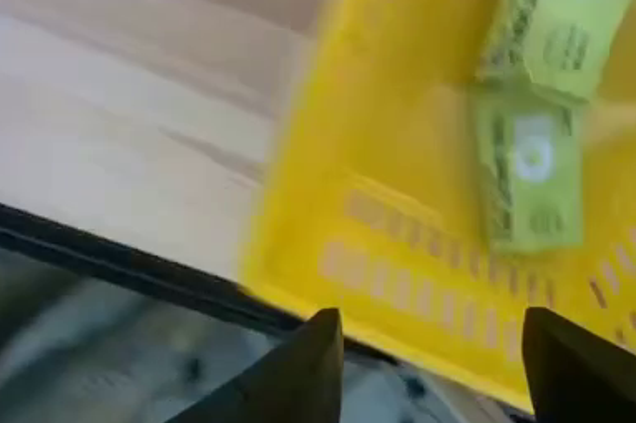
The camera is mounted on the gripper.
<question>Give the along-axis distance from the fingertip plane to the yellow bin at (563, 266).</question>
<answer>Looks like 7.6 centimetres.</answer>
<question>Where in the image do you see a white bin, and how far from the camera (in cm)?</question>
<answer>I don't see the white bin anywhere in the frame.</answer>
